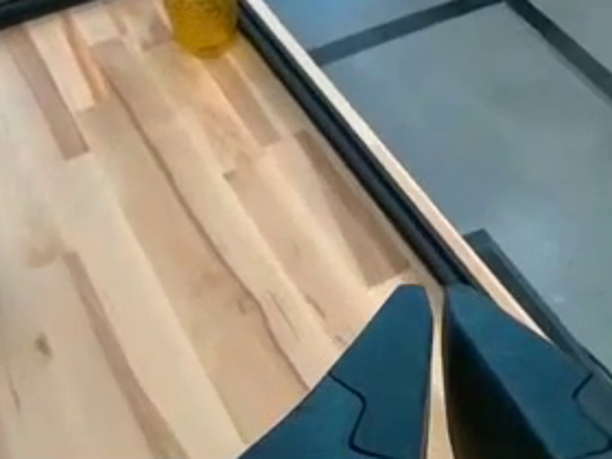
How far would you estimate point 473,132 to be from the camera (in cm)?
175.9

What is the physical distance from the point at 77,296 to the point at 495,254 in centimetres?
59.7

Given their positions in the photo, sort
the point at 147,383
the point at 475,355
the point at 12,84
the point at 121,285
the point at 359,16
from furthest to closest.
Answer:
the point at 359,16, the point at 12,84, the point at 121,285, the point at 147,383, the point at 475,355

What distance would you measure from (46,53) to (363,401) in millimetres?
729

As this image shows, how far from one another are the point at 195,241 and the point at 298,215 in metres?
0.09

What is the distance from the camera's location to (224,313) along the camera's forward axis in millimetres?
546

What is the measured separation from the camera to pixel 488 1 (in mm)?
2060

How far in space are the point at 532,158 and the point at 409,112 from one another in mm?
333

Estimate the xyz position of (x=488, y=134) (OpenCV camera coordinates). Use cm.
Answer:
(46.5, -24.1, 175.7)

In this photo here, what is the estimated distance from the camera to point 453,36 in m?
1.97

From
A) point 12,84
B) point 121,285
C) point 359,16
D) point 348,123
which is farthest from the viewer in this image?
point 359,16

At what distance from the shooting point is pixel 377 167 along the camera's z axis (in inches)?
23.92

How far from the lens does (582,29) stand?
1971 millimetres

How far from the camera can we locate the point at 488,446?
80 millimetres

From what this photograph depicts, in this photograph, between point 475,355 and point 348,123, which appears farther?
point 348,123

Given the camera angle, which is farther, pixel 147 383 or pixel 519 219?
pixel 519 219

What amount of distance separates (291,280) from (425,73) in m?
1.45

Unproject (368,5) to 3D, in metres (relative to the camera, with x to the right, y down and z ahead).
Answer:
(0.189, -0.664, 2.072)

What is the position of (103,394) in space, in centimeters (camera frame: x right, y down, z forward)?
(-13.8, 11.4, 51.5)

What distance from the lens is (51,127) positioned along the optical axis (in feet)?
2.17

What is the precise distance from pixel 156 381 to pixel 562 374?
1.545 ft

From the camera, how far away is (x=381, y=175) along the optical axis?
0.60 metres

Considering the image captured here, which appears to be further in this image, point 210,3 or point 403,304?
point 210,3
